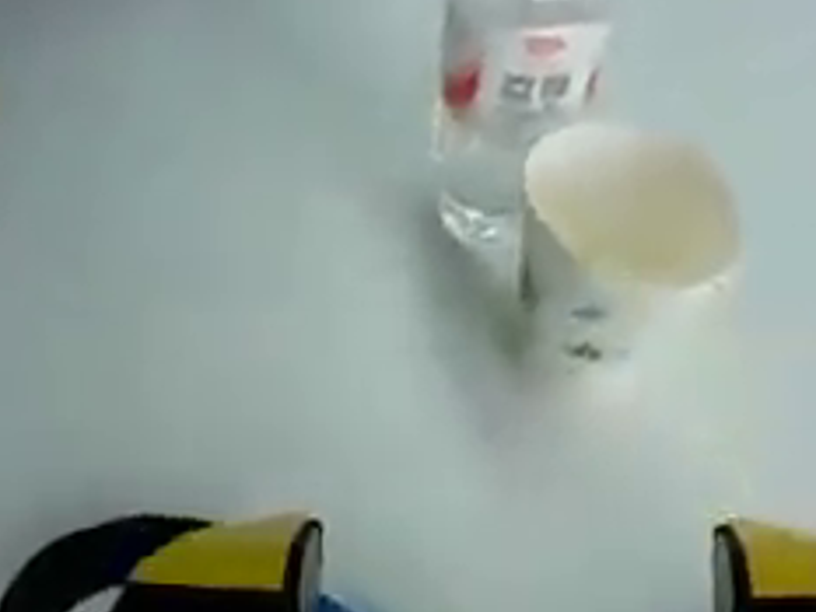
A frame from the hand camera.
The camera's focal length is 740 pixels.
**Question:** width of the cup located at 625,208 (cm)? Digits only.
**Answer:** 6.5

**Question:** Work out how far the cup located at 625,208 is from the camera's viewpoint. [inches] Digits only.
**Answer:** 8.9

